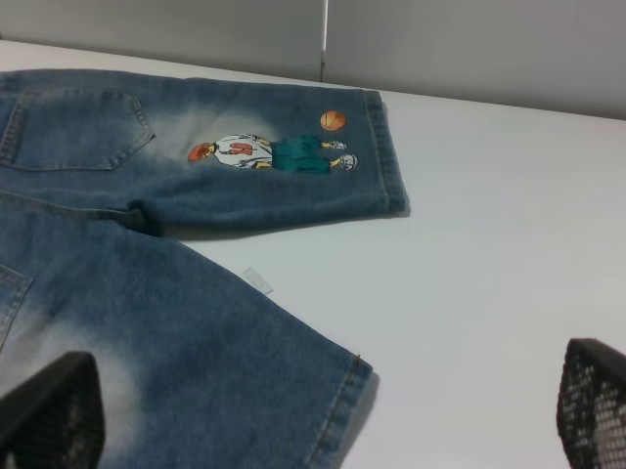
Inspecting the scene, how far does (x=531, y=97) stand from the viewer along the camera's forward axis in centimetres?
70.5

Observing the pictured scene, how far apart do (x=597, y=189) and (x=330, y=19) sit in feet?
1.10

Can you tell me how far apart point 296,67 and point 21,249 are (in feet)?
1.27

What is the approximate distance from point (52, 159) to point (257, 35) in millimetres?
283

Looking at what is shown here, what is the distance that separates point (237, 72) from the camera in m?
0.71

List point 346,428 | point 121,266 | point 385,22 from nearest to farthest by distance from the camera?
point 346,428 → point 121,266 → point 385,22

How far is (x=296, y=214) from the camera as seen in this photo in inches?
20.59

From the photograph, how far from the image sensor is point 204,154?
55.6 cm

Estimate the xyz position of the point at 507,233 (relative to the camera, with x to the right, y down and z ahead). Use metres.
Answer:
(0.171, -0.003, 0.535)

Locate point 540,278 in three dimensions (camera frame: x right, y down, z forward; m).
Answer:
(0.187, 0.036, 0.499)

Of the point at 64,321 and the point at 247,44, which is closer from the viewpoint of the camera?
the point at 64,321

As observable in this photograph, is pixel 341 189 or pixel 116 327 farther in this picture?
pixel 341 189

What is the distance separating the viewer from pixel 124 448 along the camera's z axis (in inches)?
15.01

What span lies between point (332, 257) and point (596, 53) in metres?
0.39

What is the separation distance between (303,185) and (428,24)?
256mm

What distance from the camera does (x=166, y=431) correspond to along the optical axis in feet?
1.28

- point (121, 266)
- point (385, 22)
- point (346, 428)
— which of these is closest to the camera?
point (346, 428)

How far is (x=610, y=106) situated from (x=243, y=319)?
1.690 feet

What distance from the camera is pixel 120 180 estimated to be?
1.739 ft

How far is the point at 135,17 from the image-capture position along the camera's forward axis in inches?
27.71

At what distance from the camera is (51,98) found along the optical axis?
23.16 inches

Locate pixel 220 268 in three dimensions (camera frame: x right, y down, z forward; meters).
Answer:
(-0.076, 0.026, 0.480)

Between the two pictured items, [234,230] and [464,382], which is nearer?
[464,382]
